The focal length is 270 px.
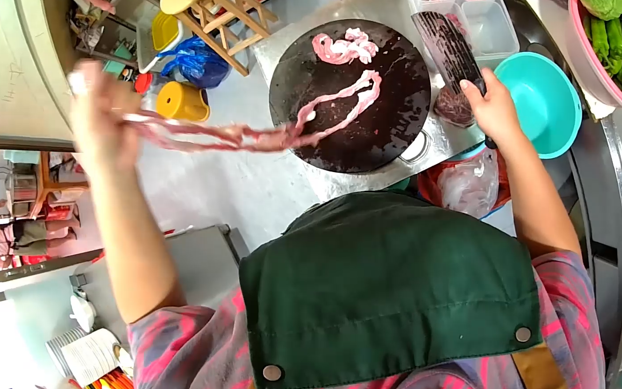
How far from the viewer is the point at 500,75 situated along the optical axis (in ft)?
1.37

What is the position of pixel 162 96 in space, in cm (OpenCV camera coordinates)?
(-89.8, -56.4, 138.4)

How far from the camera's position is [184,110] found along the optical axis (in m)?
1.38

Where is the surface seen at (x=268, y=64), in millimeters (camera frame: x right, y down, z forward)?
(-114, -326, 634)

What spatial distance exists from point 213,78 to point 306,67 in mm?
1090

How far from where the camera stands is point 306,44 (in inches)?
21.64

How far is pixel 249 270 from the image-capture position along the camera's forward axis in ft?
0.75

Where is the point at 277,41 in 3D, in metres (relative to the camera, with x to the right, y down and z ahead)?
(-0.091, -0.382, 0.609)

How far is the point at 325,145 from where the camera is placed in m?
0.56

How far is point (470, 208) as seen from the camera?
75.7 cm

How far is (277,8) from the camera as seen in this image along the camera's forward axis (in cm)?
135.5

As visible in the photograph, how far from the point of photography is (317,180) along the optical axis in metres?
1.42

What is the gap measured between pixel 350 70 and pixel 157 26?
69.78 inches

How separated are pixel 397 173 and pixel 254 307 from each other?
17.66 inches

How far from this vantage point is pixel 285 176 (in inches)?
57.03

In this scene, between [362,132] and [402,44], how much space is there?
21.6 centimetres

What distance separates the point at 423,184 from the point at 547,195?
22.99 inches

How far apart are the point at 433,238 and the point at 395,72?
421 millimetres
